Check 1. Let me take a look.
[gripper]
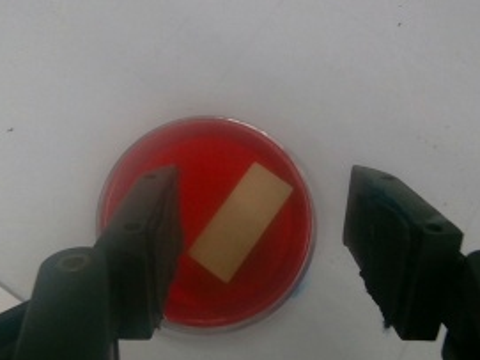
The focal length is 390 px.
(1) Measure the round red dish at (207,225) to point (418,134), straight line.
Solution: Approx. 0.101 m.
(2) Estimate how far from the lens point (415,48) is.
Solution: Approx. 0.179 m.
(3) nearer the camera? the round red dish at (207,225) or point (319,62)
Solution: The round red dish at (207,225).
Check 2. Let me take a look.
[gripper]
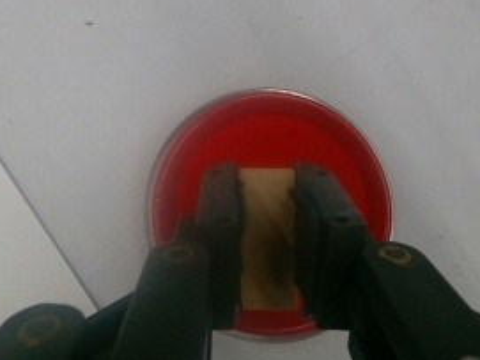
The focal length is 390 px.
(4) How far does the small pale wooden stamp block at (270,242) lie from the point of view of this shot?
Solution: Approx. 0.093 m.
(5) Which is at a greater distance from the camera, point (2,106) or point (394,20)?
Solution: Point (394,20).
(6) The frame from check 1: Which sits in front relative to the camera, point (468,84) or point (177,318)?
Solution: Point (177,318).
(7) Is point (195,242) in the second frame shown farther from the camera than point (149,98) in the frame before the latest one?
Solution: No.
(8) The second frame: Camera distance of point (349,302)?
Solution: Approx. 0.078 m.
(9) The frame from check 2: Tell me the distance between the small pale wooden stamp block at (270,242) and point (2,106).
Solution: Approx. 0.102 m.
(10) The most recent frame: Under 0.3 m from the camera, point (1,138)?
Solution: Yes.
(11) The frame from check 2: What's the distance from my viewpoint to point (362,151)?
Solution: Approx. 0.125 m.
